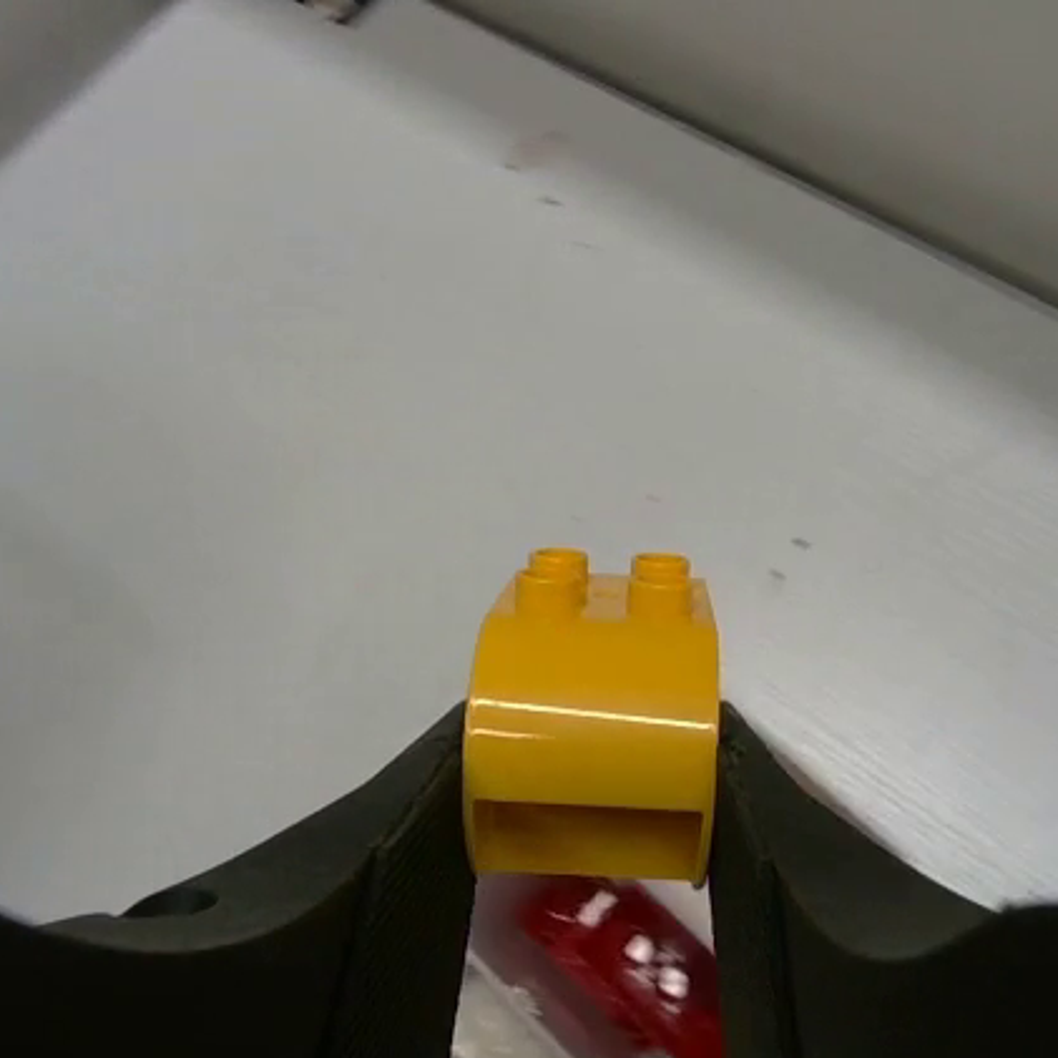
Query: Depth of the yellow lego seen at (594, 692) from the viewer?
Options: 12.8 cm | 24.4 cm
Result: 12.8 cm
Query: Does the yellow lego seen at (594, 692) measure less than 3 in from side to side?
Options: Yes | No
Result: Yes
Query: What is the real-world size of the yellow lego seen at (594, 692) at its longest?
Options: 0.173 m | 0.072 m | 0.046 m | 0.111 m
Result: 0.046 m
